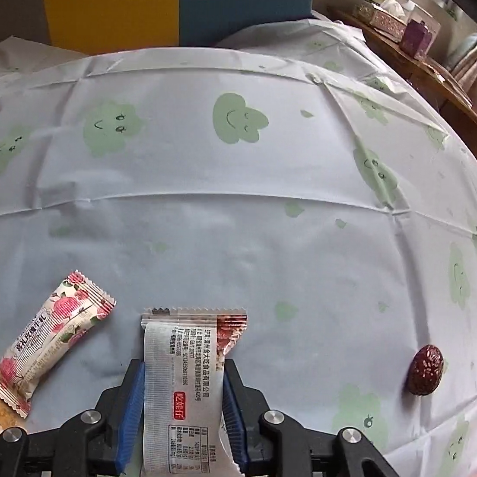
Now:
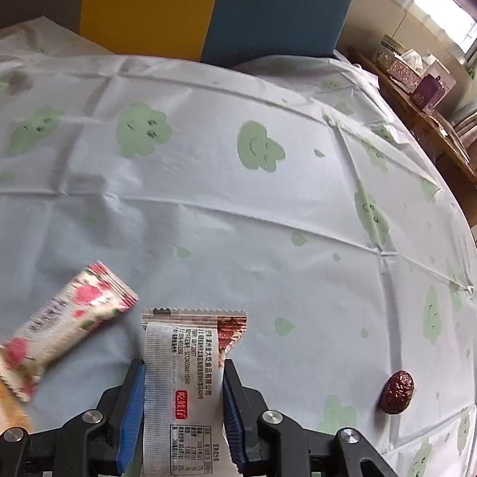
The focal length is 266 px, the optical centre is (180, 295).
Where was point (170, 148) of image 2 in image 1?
[141, 139]
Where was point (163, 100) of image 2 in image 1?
[130, 92]
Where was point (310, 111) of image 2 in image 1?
[291, 72]
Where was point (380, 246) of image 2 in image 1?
[390, 205]
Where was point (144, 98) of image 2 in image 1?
[110, 94]
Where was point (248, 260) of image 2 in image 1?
[236, 242]
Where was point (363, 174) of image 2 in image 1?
[359, 129]
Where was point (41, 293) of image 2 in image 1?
[26, 311]
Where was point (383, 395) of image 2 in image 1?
[410, 375]
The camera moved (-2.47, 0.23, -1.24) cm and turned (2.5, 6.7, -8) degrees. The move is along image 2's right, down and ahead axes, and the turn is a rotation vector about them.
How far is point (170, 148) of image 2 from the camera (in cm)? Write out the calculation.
Match in image 1: (141, 139)
Lens distortion: too large to triangulate
Depth ≈ 17.8 cm
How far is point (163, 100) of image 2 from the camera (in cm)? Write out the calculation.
Match in image 1: (130, 92)
Lens distortion: too large to triangulate
Depth ≈ 19.6 cm
